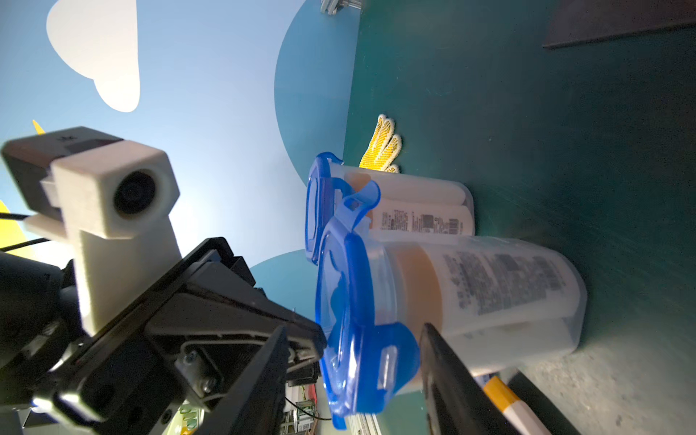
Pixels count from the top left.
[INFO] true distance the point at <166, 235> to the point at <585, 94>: 10.2 inches
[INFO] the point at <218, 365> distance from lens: 4.9 inches
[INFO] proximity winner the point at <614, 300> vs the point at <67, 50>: the point at <614, 300>
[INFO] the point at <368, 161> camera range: 18.5 inches
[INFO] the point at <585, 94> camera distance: 5.8 inches
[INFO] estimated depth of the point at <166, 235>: 5.4 inches
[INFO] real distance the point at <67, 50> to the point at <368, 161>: 27.0 inches
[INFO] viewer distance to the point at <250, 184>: 27.1 inches
